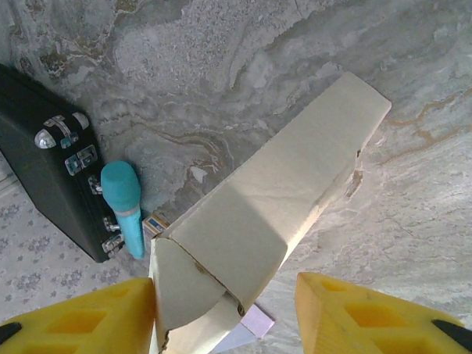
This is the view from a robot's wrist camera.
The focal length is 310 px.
Q: I need to know whether the dark case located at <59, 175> is less than 26 centimetres from the hand's fingertips. Return a boolean.
A: false
Q: How big is the sideways gap from the hand to the paper box located at <216, 259>, and which way? Use centimetres.
A: It comes to 0.3 centimetres left.
Q: Looking at the wrist feed, should the fingers be moved up or down to point at the paper box located at <216, 259>?
A: Move up in the image.
Q: What's the distance to the paper box located at <216, 259> from the camera position? Use centimetres.
A: Roughly 8.6 centimetres.
